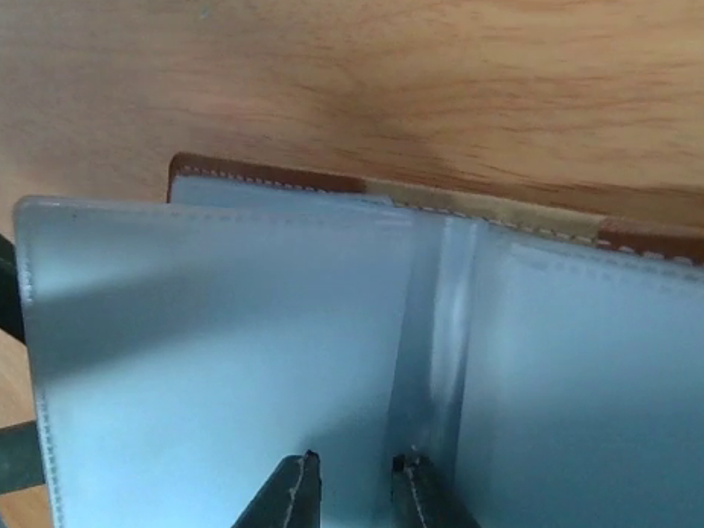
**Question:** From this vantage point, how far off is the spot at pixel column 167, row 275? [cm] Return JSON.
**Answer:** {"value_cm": 9.0}

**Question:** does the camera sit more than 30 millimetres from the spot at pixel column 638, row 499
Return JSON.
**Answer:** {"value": true}

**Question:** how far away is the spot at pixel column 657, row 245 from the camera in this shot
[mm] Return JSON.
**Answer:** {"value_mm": 71}

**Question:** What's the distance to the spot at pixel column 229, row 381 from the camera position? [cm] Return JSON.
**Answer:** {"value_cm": 9.1}

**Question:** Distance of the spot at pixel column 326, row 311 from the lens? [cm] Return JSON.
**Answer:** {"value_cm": 8.8}

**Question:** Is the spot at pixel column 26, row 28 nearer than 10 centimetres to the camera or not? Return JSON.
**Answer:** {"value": false}

